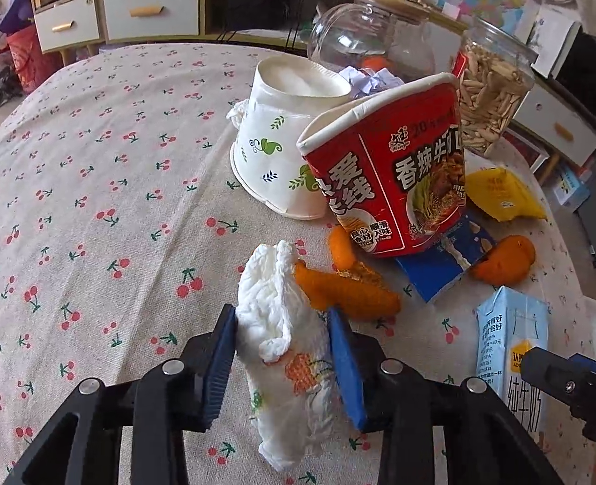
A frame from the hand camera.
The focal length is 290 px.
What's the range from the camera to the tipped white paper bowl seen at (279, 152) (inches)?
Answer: 5.9 in
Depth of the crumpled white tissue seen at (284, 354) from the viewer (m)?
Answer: 0.100 m
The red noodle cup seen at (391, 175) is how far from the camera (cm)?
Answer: 12.6 cm
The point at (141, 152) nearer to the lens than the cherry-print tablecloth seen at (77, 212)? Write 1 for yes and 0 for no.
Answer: 0
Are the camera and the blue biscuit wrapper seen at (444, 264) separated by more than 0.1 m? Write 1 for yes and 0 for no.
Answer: 1
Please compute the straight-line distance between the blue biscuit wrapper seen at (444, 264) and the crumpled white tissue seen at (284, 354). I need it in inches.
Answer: 4.7 in
